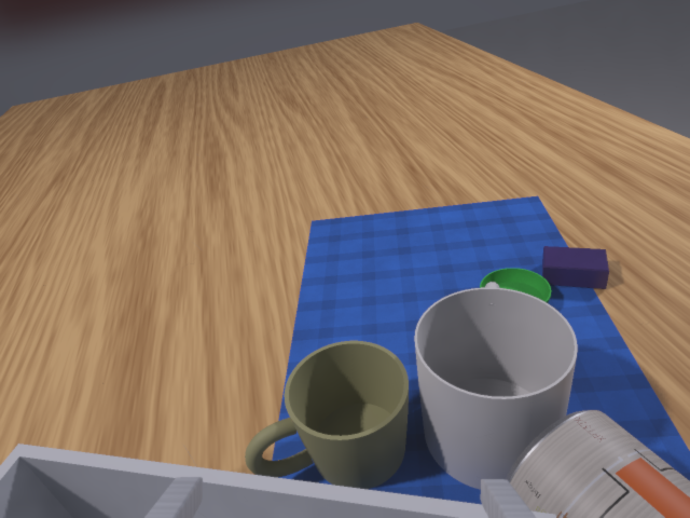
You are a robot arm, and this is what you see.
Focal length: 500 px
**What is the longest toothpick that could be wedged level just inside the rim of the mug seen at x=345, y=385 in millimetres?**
69 mm.

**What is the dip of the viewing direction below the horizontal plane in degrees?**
35°.

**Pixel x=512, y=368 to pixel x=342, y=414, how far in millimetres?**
121 mm.

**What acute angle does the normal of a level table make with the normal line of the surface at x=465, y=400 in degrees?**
90°.

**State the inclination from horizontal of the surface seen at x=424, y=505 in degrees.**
0°.

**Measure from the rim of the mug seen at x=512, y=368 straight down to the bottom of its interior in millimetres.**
81 mm.

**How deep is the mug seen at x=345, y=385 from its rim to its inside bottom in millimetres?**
53 mm.

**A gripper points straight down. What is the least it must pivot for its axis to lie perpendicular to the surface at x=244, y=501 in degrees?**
90°.

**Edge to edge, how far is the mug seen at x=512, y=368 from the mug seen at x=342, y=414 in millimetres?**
6 mm.

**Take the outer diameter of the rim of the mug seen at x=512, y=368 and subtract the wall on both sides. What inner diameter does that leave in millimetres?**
83 mm.

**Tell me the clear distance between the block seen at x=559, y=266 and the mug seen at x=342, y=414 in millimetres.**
182 mm.

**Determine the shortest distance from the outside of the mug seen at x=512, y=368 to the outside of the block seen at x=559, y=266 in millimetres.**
90 mm.

